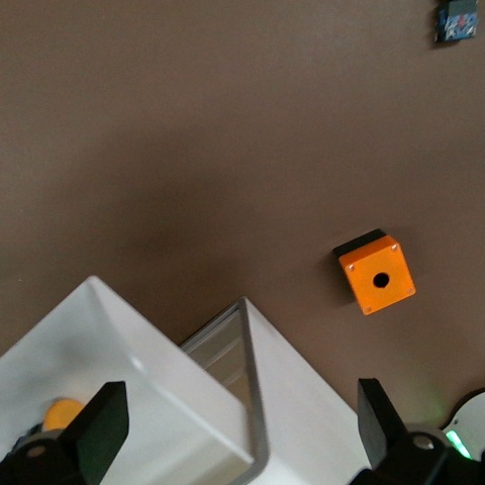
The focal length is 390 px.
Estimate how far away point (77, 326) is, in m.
0.301
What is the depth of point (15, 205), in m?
0.484
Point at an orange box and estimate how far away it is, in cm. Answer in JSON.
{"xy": [373, 262], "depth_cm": 48.4}
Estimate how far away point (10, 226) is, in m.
0.493
